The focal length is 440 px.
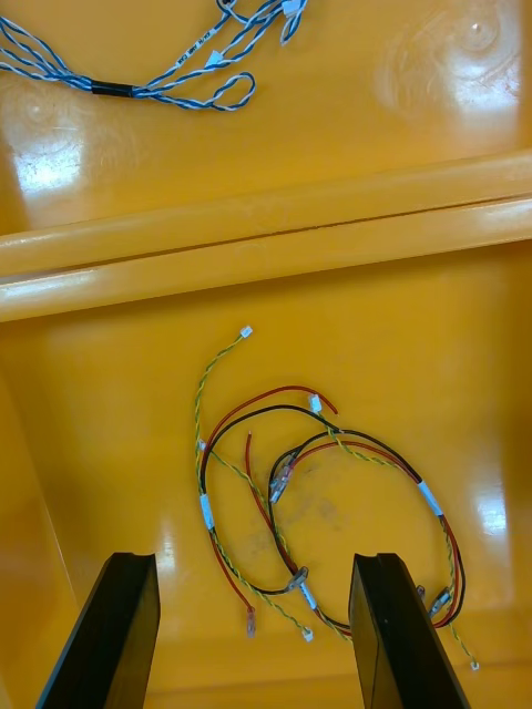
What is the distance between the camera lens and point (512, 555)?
0.26m

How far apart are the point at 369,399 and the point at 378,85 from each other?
0.503 ft

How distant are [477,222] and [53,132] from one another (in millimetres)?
194

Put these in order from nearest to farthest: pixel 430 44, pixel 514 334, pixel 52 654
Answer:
pixel 430 44
pixel 514 334
pixel 52 654

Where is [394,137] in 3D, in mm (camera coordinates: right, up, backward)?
(65, 102, -205)

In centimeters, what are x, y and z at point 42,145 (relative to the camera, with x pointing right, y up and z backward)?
(-10.4, 10.2, -21.1)

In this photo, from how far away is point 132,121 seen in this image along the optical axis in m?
0.21

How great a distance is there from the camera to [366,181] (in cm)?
15.3

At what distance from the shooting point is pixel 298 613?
27.3cm

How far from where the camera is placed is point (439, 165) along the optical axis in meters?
0.15

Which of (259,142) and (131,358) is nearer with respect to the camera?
(259,142)

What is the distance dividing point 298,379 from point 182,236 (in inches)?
4.23

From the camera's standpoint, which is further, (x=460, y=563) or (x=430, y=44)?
(x=460, y=563)

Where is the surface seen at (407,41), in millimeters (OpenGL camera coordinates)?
(68, 141, -195)

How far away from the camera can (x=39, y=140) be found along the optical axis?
0.691ft

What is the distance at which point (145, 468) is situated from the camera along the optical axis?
253 millimetres

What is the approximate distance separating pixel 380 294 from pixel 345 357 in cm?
3.7

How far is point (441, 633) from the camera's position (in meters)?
0.28

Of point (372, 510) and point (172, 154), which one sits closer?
point (172, 154)

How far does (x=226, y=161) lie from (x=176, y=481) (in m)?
0.17

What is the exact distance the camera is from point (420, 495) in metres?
0.25

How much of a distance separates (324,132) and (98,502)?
0.779 feet

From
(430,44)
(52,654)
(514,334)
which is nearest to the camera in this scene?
(430,44)
